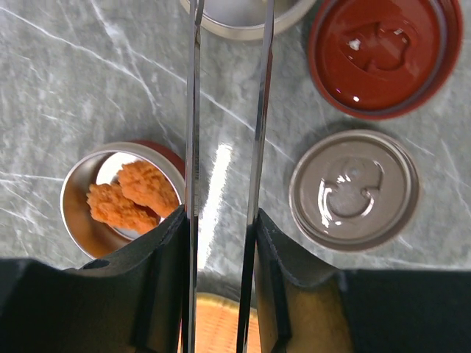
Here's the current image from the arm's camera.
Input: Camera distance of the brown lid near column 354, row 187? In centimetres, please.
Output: 27.1
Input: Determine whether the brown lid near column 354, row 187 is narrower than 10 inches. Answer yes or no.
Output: Yes
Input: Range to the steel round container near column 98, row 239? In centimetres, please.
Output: 27.0
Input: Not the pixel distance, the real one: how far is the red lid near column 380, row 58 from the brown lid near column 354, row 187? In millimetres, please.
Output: 115
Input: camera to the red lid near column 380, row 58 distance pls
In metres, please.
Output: 0.240
